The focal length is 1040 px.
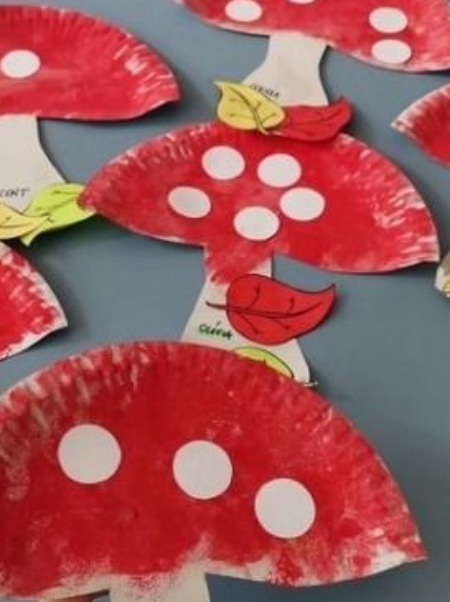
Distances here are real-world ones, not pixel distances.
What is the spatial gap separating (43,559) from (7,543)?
0.02 m

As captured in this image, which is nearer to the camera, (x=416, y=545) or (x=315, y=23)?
(x=416, y=545)

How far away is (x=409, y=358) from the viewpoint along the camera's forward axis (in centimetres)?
75

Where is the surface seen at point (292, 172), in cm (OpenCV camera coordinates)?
(6, -11, 86)

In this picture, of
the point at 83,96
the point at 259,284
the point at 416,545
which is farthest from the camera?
the point at 83,96

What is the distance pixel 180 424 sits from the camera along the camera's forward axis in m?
0.67

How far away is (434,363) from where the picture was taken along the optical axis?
75 centimetres

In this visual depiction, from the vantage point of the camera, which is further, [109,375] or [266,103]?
[266,103]

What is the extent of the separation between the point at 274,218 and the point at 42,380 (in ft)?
0.84

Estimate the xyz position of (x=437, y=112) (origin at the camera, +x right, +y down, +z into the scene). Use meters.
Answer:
(0.18, -0.16, 0.92)

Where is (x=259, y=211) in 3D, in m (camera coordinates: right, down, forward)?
(0.03, -0.07, 0.83)

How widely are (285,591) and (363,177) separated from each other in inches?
14.7

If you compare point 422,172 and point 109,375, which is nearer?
point 109,375

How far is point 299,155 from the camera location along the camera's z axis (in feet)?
2.89

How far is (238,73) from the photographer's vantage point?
0.96 m

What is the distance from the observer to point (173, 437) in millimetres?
669

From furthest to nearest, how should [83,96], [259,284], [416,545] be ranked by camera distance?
[83,96] > [259,284] > [416,545]

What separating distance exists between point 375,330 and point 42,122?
348mm

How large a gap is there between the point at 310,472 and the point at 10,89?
1.52ft

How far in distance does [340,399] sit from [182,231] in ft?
0.62

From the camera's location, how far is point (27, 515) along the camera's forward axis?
62cm

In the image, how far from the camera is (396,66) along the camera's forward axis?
0.97 m

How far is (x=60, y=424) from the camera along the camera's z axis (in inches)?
26.0
